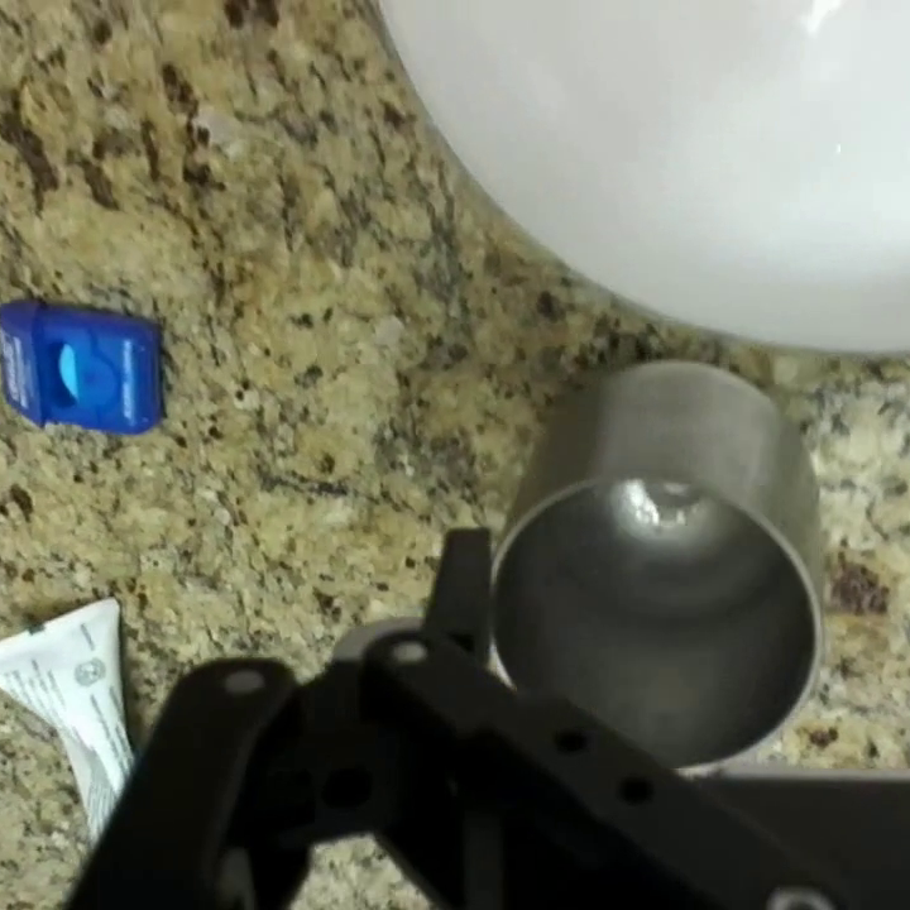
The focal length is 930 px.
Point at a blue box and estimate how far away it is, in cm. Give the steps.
Position in the image: (81, 367)
Edge pixels: (1, 358), (162, 379)
Size in pixels = sqrt((162 - 1)^2 + (379 - 358)^2) = 162 px
Real size ≈ 5.5 cm
Depth = focal length * real size / size in pixels = 930 * 5.5 / 162 = 31.6 cm
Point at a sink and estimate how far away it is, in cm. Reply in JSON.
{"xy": [806, 188], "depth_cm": 28.4}
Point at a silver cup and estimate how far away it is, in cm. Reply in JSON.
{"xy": [661, 555], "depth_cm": 30.4}
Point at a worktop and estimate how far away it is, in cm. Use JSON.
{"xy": [298, 430], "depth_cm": 33.3}
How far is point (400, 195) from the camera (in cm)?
29.6
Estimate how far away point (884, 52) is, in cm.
26.8
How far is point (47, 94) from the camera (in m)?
0.304
